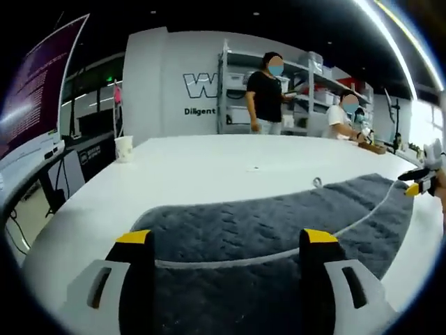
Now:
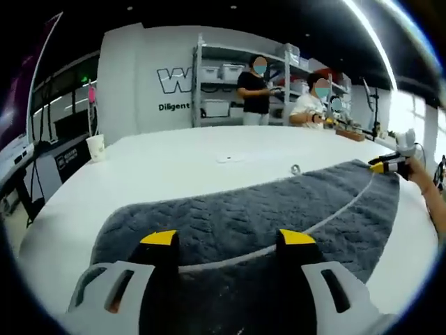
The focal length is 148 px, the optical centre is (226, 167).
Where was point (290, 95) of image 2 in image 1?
[314, 104]
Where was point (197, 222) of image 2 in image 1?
[228, 225]
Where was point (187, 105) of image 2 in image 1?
[212, 110]
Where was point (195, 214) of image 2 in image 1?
[226, 218]
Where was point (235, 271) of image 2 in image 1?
[260, 269]
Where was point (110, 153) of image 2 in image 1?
[137, 155]
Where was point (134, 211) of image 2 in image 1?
[166, 212]
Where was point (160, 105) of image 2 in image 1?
[186, 109]
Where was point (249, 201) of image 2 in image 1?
[275, 209]
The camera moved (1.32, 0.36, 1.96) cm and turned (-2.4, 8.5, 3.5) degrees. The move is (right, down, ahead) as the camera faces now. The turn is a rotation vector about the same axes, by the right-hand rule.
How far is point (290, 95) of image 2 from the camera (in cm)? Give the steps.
Same point in image 1: (314, 104)
Lens distortion: too large to triangulate
Depth ≈ 250.8 cm
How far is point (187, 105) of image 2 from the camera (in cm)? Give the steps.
Same point in image 1: (212, 110)
Lens distortion: too large to triangulate
Depth ≈ 231.4 cm
